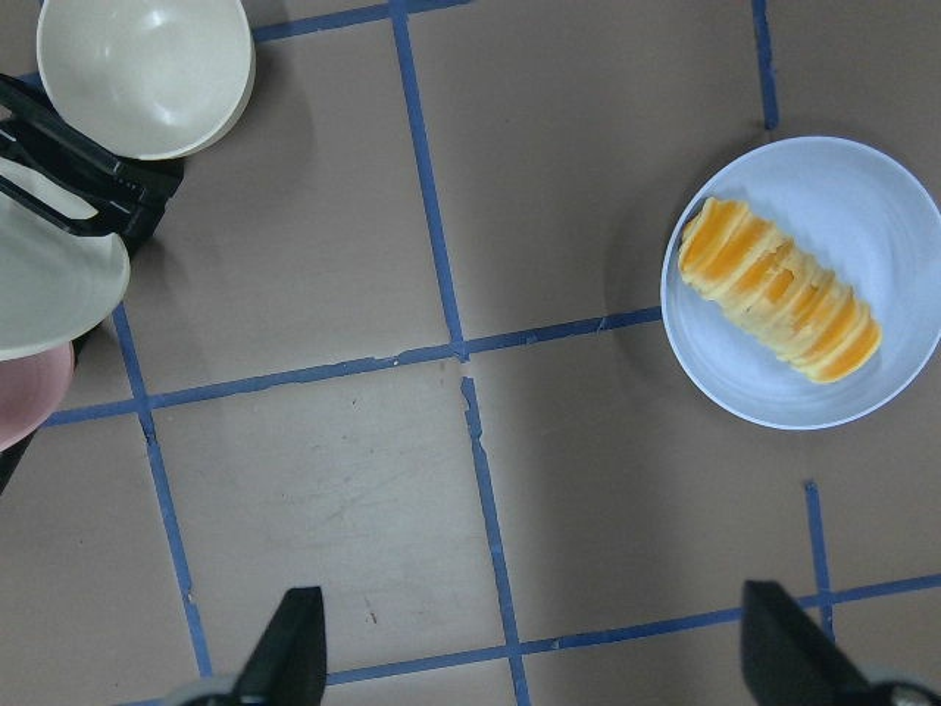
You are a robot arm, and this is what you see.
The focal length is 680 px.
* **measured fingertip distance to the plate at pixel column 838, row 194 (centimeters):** 43
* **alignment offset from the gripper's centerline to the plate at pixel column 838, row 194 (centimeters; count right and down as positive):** 24, -13
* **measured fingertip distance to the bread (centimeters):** 35
